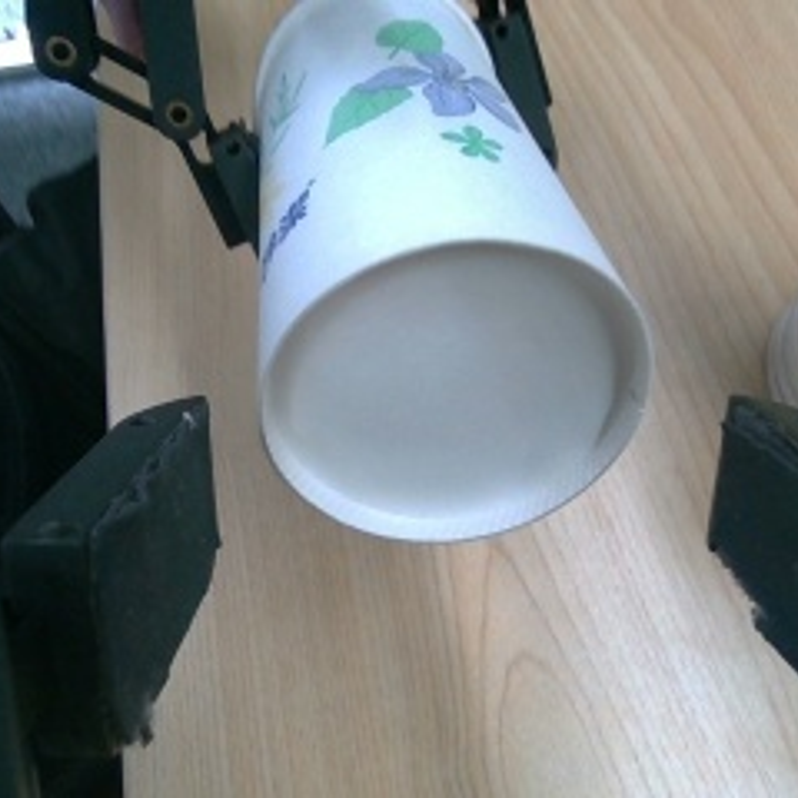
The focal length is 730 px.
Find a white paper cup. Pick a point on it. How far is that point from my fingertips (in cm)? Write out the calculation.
Where the fingertips would meet: pixel (458, 440), depth ≈ 11.2 cm
White paper cup: pixel (457, 350), depth ≈ 9.8 cm
Ahead = object depth − fingertip depth = 9.8 − 11.2 = -1.4 cm
Right of the fingertips ≈ -0.1 cm
Down from the fingertips ≈ -1.3 cm
Distance = √(ahead² + right² + down²) = √((-1.4)² + (-0.1)² + (-1.3)²) = 1.9 cm
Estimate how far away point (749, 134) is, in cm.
25.4
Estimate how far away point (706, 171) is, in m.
0.248
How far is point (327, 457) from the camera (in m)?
0.105
